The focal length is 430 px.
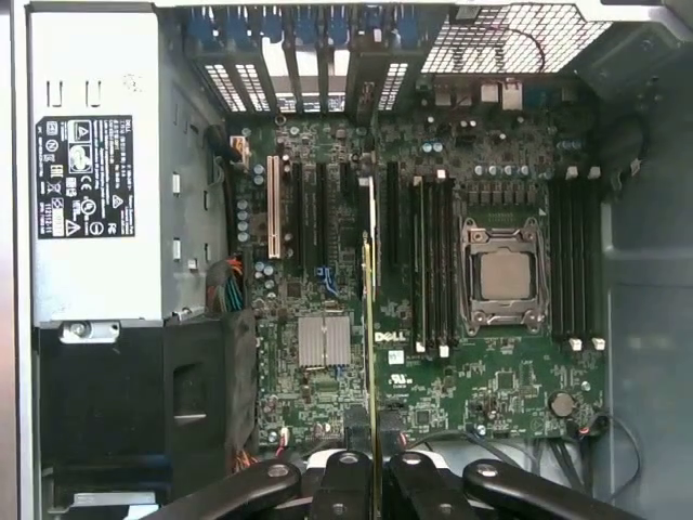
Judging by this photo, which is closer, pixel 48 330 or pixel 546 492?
pixel 546 492

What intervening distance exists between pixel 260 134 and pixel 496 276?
0.24 meters

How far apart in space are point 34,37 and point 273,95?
0.15 meters

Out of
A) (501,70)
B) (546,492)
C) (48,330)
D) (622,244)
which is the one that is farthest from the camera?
(622,244)

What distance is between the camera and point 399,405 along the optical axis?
0.37m

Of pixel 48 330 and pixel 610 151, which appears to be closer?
pixel 48 330

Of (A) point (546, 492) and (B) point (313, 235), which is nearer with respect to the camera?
(A) point (546, 492)

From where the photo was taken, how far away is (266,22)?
25.3 cm

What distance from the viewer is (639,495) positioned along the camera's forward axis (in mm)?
343

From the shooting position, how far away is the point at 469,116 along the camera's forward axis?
0.38 metres

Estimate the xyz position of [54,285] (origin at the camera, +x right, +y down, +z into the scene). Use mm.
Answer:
(-152, 10, 222)

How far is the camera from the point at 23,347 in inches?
8.63

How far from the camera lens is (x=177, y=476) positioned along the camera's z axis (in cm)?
23.1

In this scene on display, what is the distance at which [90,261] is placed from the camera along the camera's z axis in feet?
0.73

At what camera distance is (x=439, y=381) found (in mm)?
375

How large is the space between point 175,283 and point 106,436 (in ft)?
0.28

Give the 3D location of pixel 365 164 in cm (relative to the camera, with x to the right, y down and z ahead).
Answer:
(1.7, -8.3, 34.9)

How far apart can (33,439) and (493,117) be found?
39.8 centimetres

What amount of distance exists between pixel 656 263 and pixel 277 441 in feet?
1.09

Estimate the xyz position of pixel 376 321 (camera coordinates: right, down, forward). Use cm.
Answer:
(2.8, 4.8, 37.5)

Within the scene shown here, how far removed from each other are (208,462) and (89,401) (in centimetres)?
7.4

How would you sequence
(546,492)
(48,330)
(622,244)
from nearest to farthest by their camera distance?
(546,492) < (48,330) < (622,244)

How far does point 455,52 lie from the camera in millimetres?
306
